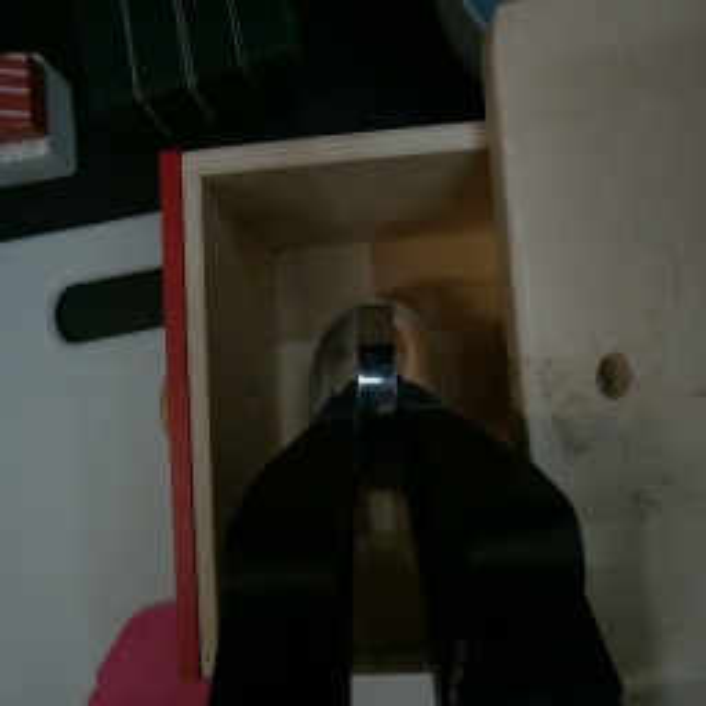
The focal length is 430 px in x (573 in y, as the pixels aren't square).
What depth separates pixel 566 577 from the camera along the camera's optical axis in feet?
0.233

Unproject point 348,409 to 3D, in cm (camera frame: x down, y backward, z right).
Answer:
(1.1, -11.7, -0.1)

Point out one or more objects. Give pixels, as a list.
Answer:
- open drawer [183,415]

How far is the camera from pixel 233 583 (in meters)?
0.070

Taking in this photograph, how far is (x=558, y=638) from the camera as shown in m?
0.066

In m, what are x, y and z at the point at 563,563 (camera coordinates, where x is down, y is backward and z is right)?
(0.026, -0.071, 0.035)

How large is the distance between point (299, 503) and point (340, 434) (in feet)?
0.089

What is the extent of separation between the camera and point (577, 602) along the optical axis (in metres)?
0.070

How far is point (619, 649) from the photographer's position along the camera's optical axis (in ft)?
0.357

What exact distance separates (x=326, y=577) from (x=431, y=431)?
1.61 inches

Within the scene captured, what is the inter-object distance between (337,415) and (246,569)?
0.048m

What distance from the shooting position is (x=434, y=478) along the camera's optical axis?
0.088 metres

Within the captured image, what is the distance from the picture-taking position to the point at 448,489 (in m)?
0.081

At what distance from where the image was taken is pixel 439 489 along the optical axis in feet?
0.278

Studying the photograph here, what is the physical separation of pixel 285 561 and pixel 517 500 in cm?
4.0
